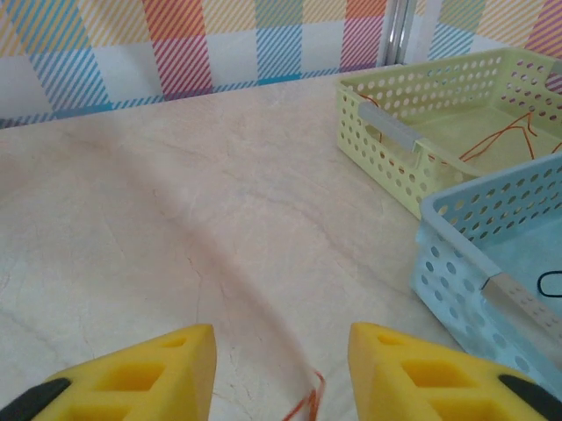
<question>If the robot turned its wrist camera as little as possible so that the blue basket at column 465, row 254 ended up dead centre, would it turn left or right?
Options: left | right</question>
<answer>right</answer>
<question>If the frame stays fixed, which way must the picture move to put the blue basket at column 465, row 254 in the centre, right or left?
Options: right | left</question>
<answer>left</answer>
